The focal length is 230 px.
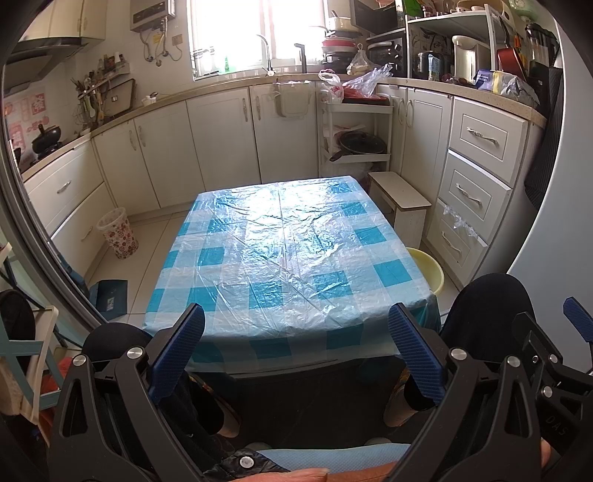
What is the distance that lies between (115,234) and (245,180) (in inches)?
34.25

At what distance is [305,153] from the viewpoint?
1310mm

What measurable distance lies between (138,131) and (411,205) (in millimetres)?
1534

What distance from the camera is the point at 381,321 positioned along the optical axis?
307mm

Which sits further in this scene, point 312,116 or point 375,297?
point 312,116

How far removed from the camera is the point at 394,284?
350mm

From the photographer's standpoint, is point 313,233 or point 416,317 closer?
point 416,317

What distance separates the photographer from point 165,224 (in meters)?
1.35

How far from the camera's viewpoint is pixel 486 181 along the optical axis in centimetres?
53.0

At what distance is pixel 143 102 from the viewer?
1129 millimetres

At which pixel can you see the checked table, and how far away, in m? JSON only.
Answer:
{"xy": [285, 260], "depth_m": 0.422}

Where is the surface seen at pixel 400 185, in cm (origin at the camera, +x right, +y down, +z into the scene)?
(50.5, -27.2, 100.4)

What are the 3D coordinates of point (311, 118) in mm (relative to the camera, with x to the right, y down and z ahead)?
(88, -702, 1172)

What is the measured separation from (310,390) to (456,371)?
676mm

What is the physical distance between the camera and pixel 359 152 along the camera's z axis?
1114mm

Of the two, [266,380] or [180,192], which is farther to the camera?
[180,192]

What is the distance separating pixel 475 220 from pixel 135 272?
1.57 meters

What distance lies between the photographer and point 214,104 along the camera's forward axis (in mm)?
1045
